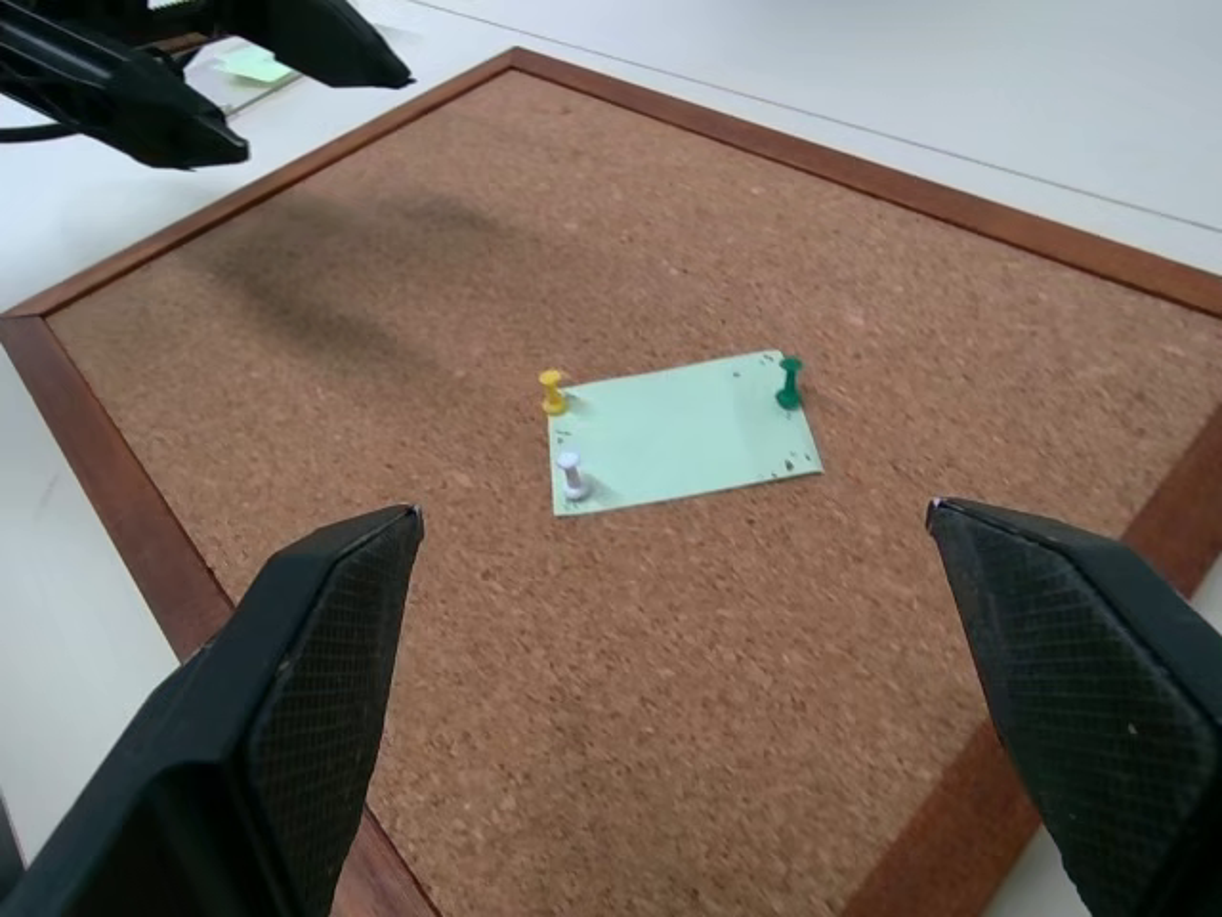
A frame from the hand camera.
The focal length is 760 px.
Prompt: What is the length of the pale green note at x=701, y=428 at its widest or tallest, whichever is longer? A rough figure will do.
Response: 74 millimeters.

